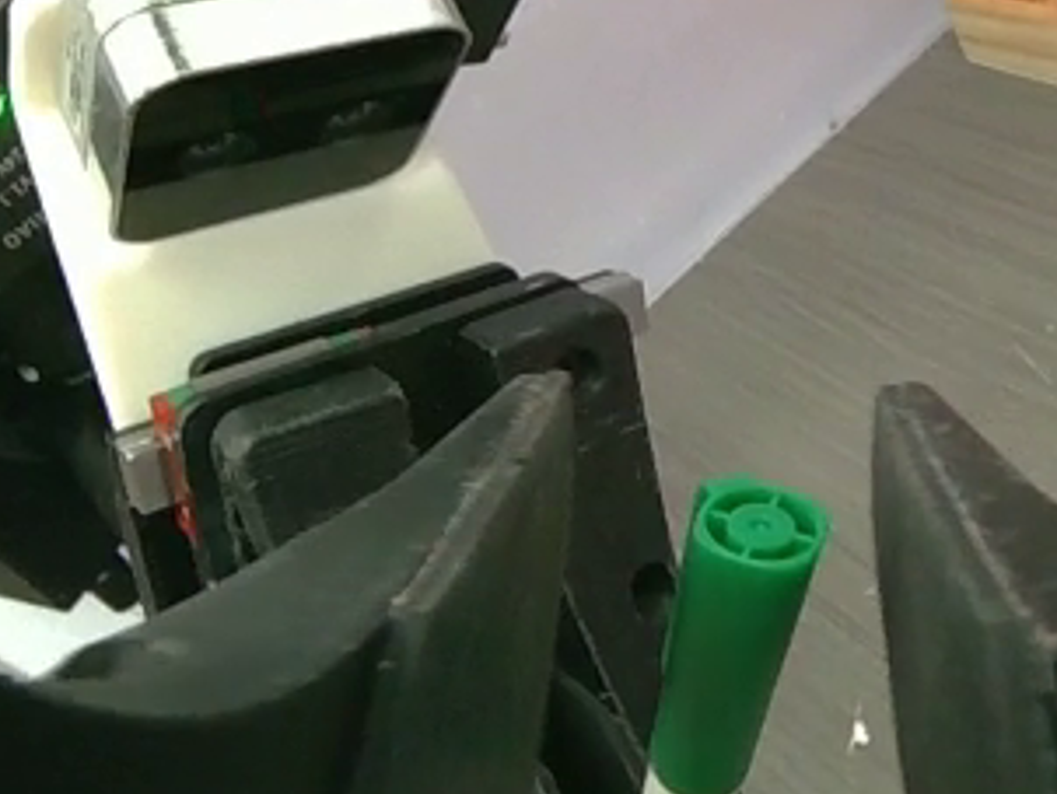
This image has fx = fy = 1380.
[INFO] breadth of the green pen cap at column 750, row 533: 0.011 metres
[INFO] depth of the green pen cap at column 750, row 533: 0.121 metres
